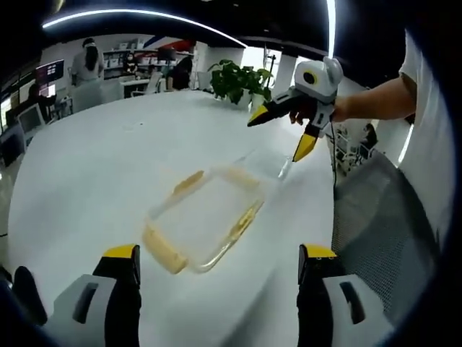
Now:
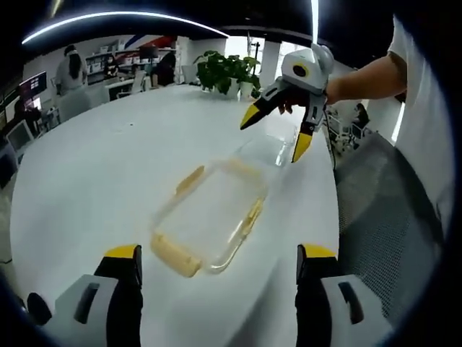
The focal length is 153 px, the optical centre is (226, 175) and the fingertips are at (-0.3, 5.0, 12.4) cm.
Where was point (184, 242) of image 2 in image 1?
[175, 240]
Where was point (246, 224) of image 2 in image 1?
[236, 230]
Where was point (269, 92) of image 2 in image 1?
[281, 97]
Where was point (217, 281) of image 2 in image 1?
[204, 280]
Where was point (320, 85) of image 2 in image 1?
[327, 93]
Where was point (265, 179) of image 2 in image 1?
[263, 190]
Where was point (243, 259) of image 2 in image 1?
[229, 263]
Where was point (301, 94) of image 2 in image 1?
[310, 102]
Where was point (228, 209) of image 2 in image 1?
[222, 214]
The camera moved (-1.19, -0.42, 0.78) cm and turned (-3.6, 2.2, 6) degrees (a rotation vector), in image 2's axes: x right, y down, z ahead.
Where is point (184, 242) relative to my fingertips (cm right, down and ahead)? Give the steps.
In image 1: (175, 240)
Lens distortion: small
Corrected for the turn = (175, 240) rotated by (3.6, -2.2, -6) degrees = (176, 235)
Disparity in x = 176 - 184 = -8 px, too small to triangulate
Estimated depth ~ 16.3 cm
Right of the camera ~ -4.9 cm
Down from the camera ~ 7.9 cm
Offset = (right, down, depth) - fingertips = (-4.9, 7.9, 16.3) - (-0.3, 5.0, 12.4) = (-4.6, 2.9, 3.9) cm
Would closing now pinch that exact spot? no
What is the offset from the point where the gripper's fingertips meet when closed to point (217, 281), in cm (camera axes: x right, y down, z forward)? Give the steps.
In image 1: (204, 280)
Lens distortion: too large to triangulate
Estimated depth ~ 13.2 cm
Right of the camera ~ -0.9 cm
Down from the camera ~ 11.1 cm
Offset = (right, down, depth) - fingertips = (-0.9, 11.1, 13.2) - (-0.3, 5.0, 12.4) = (-0.6, 6.1, 0.8) cm
Would closing now pinch that exact spot? no
